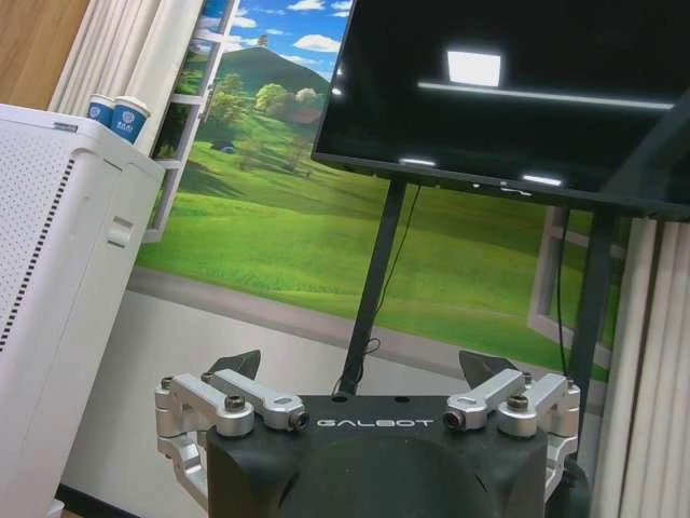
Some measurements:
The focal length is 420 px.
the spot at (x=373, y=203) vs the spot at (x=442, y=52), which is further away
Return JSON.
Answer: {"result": "spot at (x=373, y=203)"}
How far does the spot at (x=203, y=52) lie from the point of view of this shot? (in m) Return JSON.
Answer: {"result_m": 1.55}
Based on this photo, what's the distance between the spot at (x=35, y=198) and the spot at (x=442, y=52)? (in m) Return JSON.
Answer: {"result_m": 1.04}
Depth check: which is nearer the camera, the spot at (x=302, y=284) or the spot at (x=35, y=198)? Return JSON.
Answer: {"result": "spot at (x=35, y=198)"}
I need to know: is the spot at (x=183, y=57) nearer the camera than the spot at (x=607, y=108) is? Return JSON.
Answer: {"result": false}
